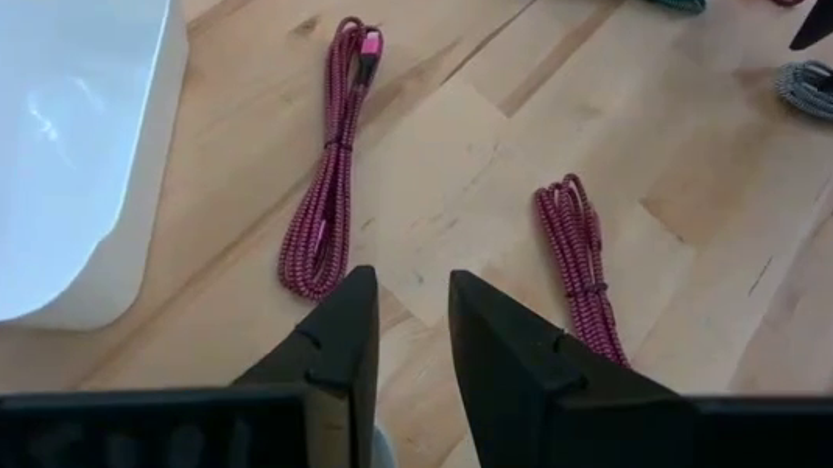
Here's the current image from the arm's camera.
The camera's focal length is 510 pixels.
* **lateral move to align with the small white bin located at (31, 48) (mm; count right as positive):** -196
* **the small white bin located at (31, 48) vertical alignment error from the gripper axis, hand camera (mm; use signs: + is down):** -41
* **jaw tips to the small white bin located at (31, 48) forward along the tool axis (mm):** 186
